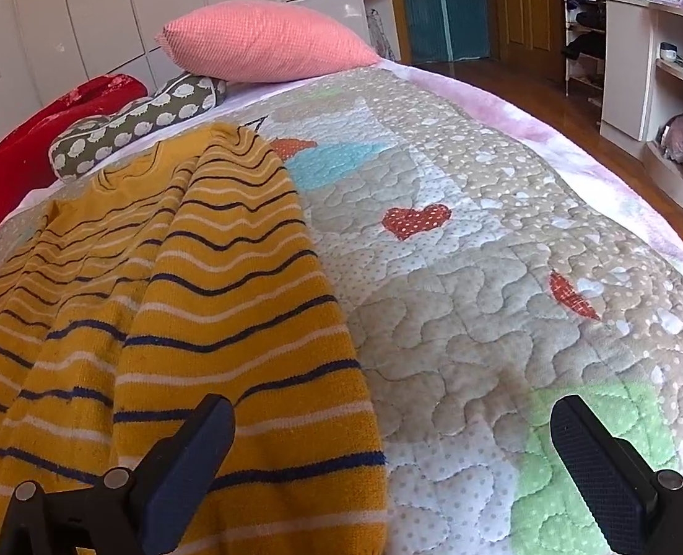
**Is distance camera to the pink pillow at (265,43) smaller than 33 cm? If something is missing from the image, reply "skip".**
Nope

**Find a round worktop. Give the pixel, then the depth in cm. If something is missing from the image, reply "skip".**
skip

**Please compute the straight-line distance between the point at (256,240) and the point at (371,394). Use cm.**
About 14.3 cm

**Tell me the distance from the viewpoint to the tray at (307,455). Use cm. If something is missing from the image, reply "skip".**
skip

